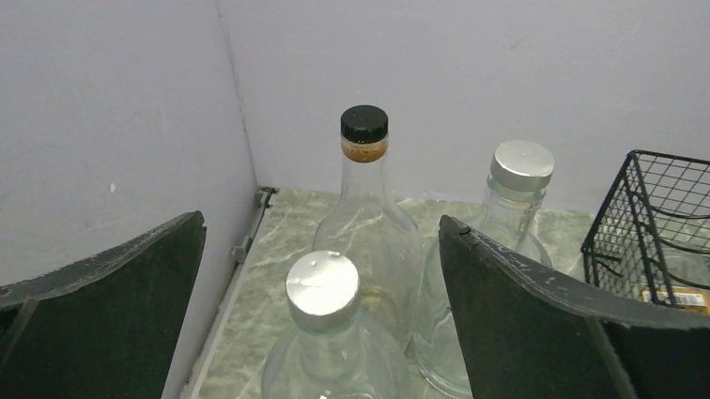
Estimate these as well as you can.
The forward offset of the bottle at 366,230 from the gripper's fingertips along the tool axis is 7.6 centimeters.
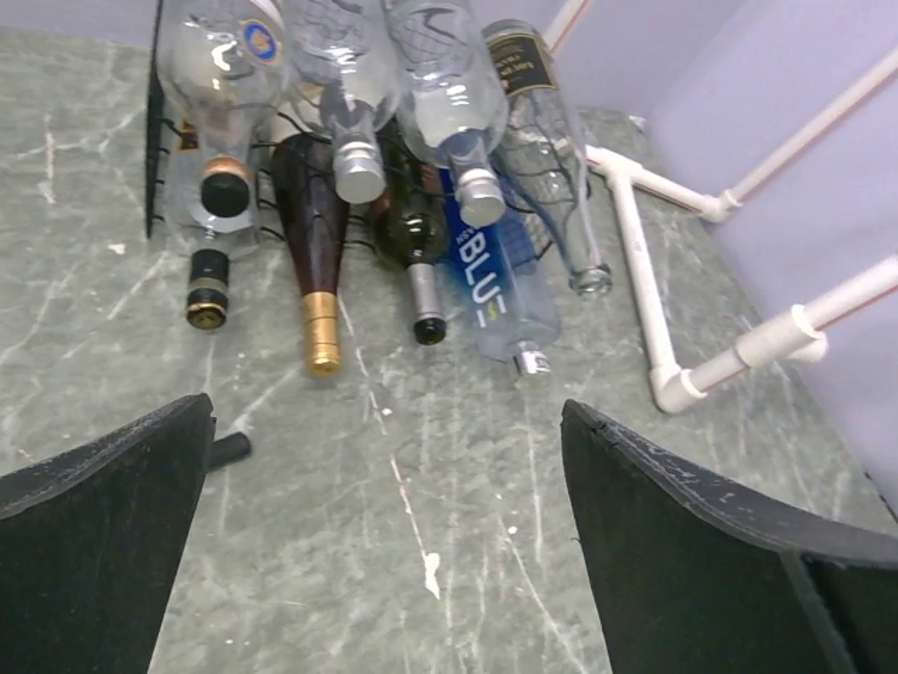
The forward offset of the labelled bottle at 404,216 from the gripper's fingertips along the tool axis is 34.9 centimeters.
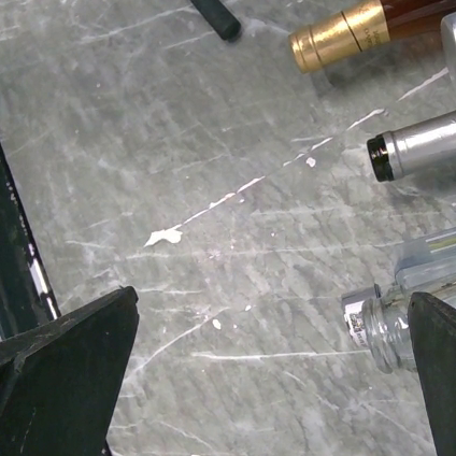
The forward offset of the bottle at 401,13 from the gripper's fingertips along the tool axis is 20.7 centimeters.
